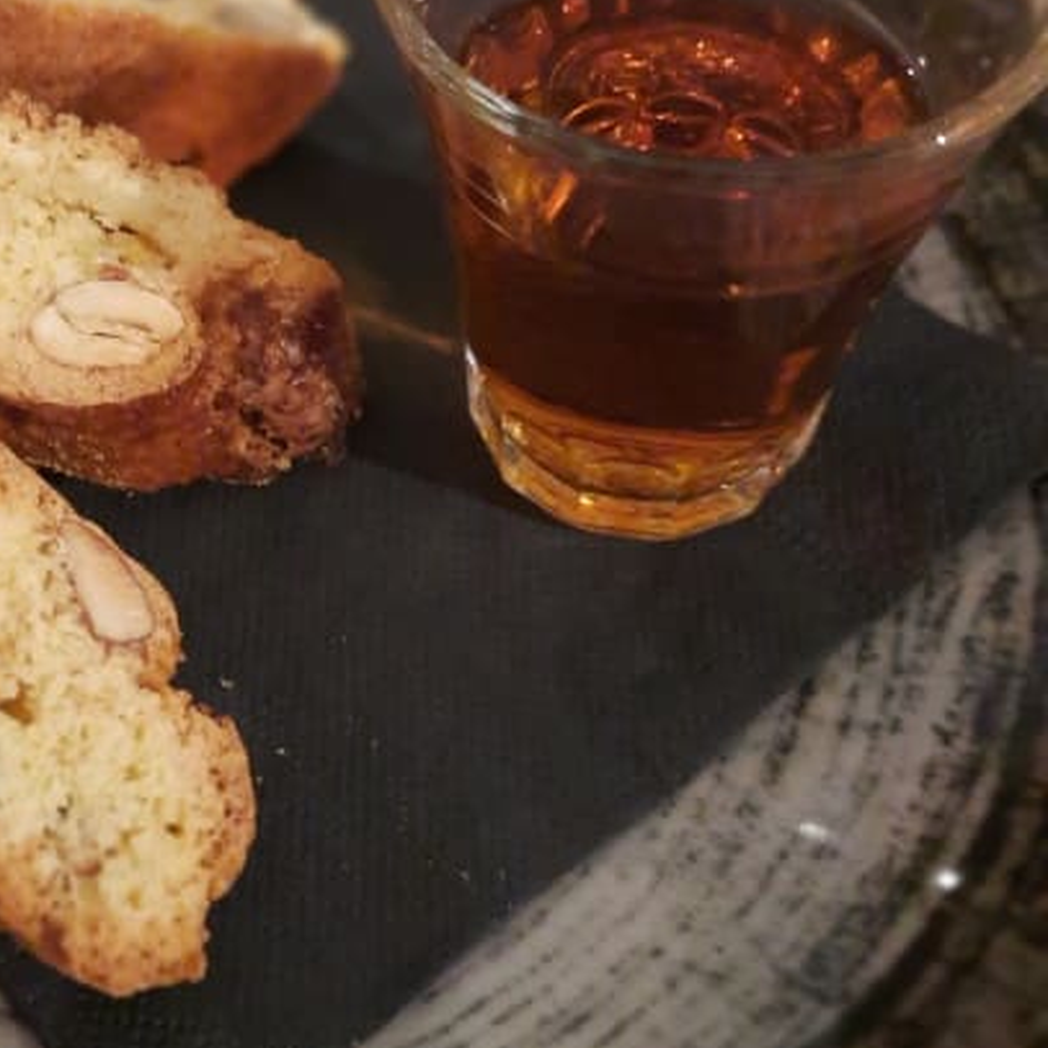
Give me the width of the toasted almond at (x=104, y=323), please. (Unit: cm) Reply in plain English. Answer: Looks like 1.1cm.
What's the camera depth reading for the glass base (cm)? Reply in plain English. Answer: That's 33.0cm.
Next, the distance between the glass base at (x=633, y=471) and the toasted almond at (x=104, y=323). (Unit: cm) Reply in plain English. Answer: I'd say 6.3cm.
